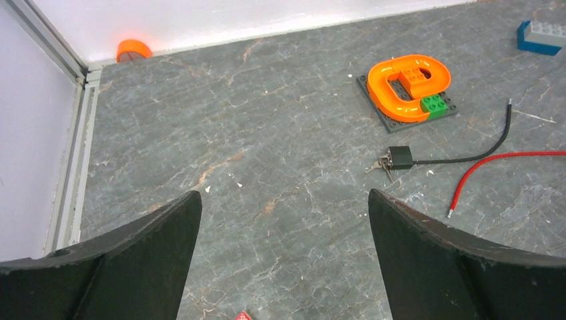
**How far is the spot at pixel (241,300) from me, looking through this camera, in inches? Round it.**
About 14 inches.

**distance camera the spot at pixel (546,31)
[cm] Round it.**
About 52 centimeters.

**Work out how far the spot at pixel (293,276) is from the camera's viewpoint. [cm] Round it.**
About 36 centimeters.

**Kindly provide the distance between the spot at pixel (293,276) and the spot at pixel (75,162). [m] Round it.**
About 0.40 meters.

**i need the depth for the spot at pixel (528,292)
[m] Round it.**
About 0.05 meters.

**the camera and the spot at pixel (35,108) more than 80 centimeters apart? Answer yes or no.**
No.

